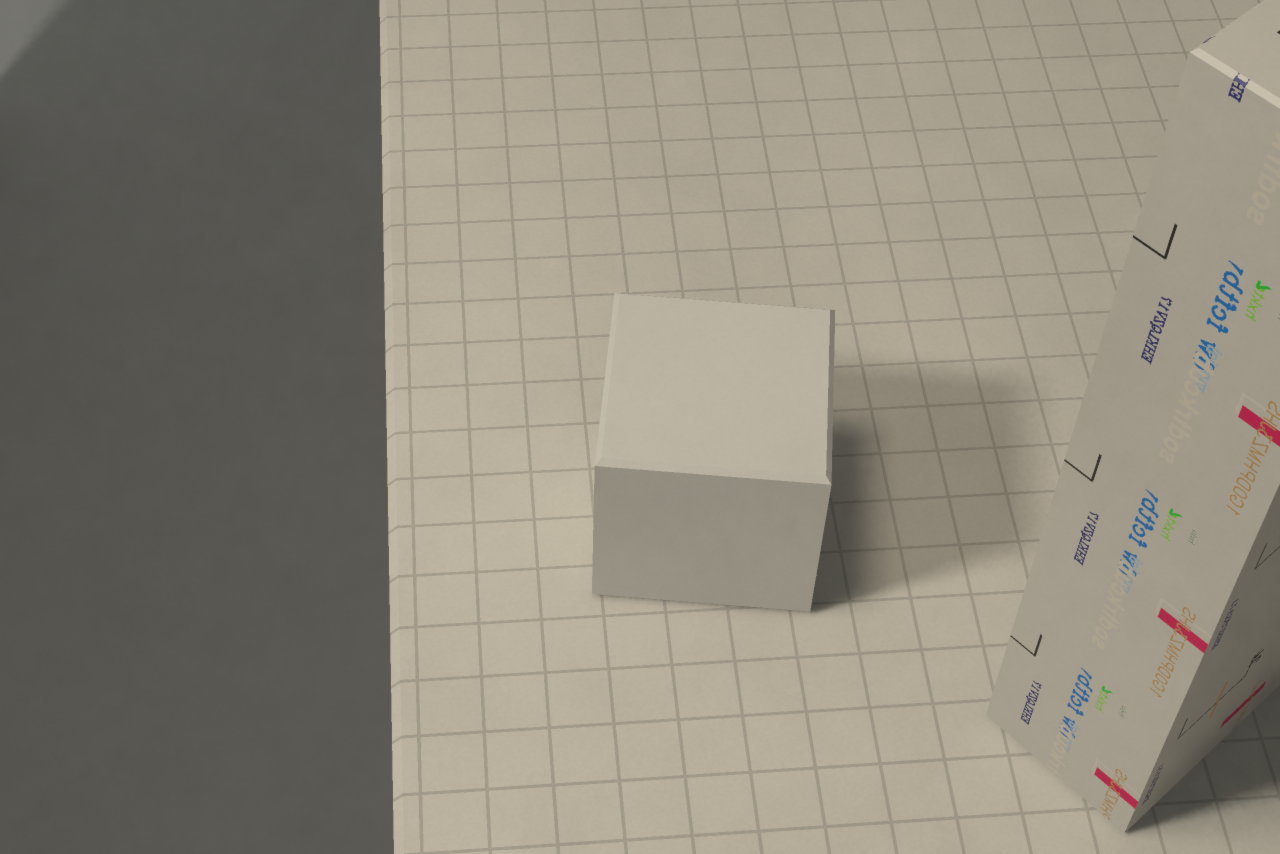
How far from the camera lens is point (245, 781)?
4.165ft

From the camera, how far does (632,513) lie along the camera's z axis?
0.407m

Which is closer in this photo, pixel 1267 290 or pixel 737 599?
pixel 1267 290

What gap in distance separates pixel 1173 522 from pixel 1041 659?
0.060 m

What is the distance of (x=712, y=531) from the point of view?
41.0 centimetres

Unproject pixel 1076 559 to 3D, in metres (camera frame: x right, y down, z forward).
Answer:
(0.077, 0.023, 0.363)

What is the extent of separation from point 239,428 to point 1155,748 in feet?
3.726

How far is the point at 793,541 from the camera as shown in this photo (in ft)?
1.347

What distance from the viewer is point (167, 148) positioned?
5.323 ft

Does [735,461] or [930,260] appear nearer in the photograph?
[735,461]

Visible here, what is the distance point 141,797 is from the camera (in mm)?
1260

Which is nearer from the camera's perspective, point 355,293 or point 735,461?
point 735,461

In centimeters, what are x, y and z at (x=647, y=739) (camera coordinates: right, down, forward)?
(0.2, 6.2, 41.0)

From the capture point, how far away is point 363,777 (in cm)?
127.4

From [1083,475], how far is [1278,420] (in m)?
0.048

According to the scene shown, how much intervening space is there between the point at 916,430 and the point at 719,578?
68 mm

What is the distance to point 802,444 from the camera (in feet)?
1.313
